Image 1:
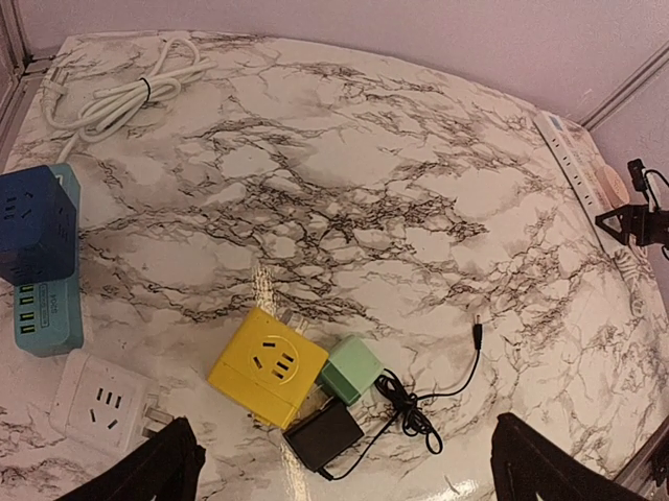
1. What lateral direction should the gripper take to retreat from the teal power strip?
right
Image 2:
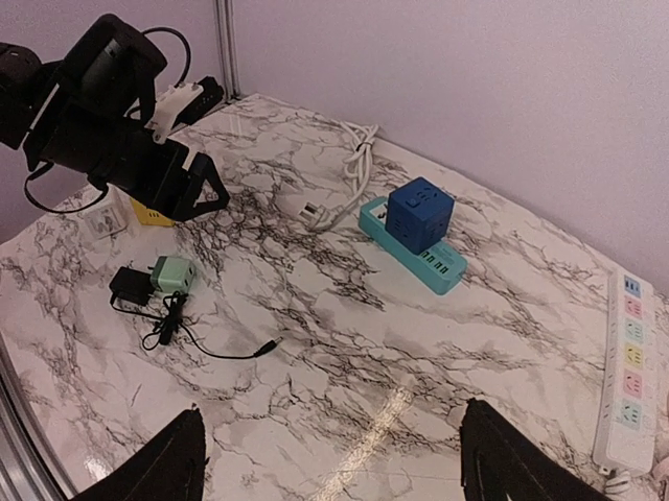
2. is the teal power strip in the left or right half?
right
